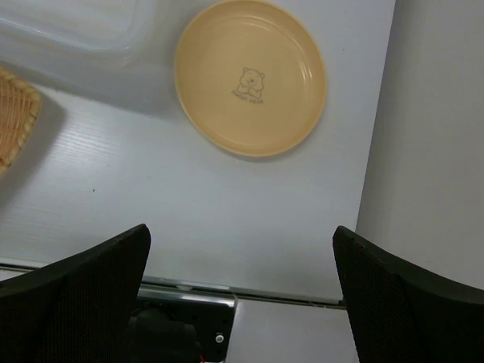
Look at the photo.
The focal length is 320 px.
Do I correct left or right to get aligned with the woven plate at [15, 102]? left
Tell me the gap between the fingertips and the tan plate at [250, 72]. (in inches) 12.5 in
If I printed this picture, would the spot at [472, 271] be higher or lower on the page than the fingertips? lower
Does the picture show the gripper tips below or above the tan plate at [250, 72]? below
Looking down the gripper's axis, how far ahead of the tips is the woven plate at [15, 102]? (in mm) 191 mm
